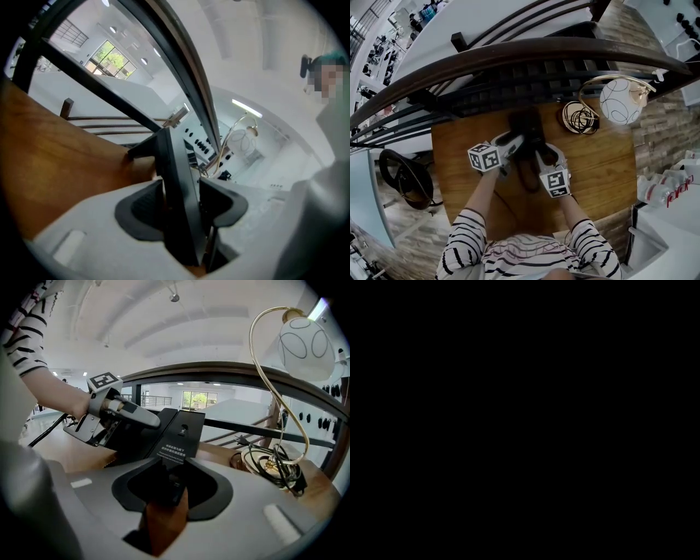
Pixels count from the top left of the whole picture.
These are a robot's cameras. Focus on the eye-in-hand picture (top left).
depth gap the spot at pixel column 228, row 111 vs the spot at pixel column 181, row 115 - 4.1 feet
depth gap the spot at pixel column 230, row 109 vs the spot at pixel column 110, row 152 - 10.6 feet
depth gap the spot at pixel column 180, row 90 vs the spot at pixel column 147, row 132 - 2.8 feet
